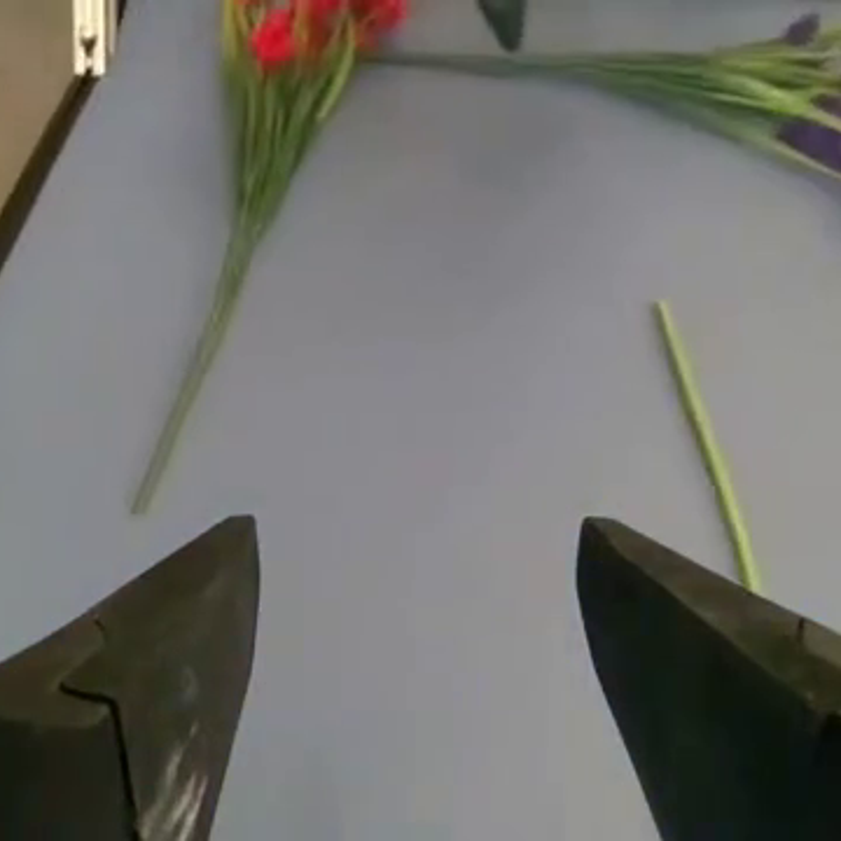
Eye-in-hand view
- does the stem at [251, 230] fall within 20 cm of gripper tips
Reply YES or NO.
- NO
